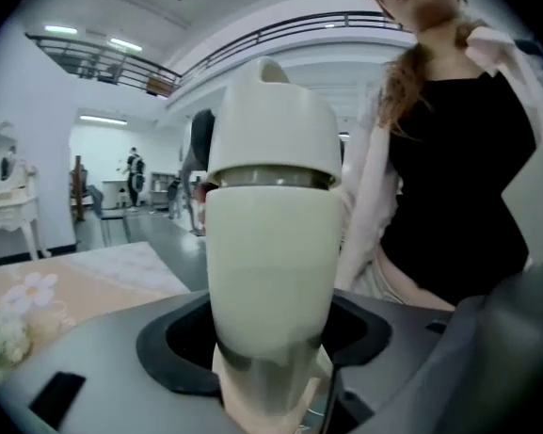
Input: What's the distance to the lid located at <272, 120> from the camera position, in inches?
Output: 1.7 in
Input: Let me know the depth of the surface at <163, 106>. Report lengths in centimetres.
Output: 237.3 cm
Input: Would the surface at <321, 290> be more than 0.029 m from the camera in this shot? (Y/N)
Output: Y
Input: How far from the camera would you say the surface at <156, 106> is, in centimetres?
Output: 227.2 cm
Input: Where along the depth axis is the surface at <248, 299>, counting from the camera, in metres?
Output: 0.047 m
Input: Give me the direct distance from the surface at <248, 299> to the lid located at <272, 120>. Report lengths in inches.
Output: 2.5 in
